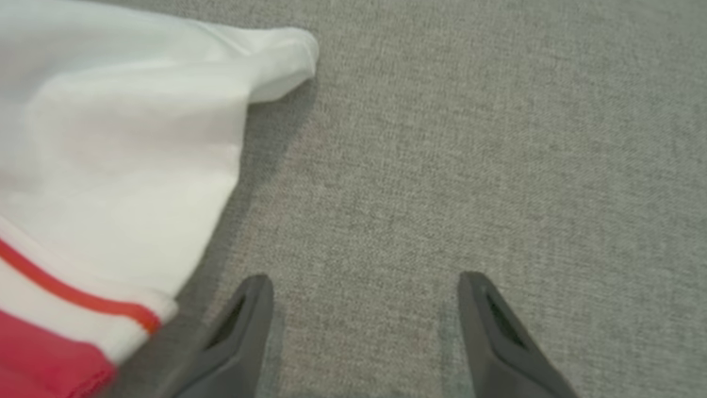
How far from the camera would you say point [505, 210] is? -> roughly 5.5 in
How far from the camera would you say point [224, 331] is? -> roughly 3.4 in
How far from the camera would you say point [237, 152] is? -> roughly 4.6 in
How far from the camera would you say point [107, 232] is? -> roughly 4.2 in
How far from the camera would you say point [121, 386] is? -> roughly 4.2 in
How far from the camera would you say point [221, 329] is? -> roughly 3.4 in
